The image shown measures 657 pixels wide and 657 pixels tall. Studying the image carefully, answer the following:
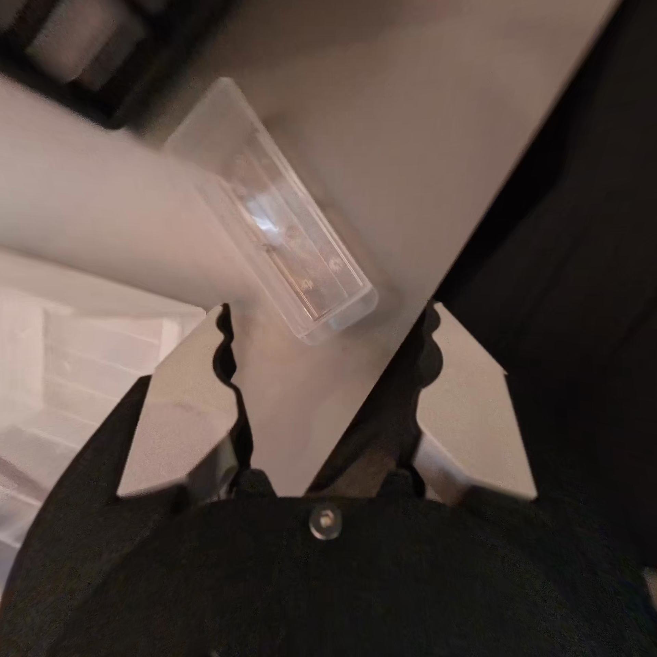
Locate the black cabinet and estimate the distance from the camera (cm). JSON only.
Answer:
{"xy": [81, 60], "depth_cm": 15.6}

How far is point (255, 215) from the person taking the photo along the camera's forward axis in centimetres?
20.2

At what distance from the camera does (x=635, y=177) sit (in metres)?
0.157

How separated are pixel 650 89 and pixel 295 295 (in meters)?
0.232

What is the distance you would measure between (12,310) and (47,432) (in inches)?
4.98

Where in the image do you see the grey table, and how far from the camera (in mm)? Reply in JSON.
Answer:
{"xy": [409, 124], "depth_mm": 172}

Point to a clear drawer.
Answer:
(284, 227)

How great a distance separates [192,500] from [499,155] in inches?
8.75

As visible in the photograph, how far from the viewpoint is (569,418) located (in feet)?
0.613

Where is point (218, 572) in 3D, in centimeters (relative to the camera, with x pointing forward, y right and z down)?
(4.3, -1.7, 3.8)

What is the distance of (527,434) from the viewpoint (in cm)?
6.8

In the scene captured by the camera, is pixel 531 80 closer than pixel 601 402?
Yes

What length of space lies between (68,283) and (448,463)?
12.71 inches

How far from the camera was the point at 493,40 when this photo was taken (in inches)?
6.13

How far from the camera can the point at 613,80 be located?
0.496 ft

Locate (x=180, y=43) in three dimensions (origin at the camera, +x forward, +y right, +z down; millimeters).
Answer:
(175, -94, -181)

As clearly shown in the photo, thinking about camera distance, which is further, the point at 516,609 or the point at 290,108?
the point at 290,108

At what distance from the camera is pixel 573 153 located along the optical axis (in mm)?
161

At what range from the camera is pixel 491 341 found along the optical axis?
0.189 m
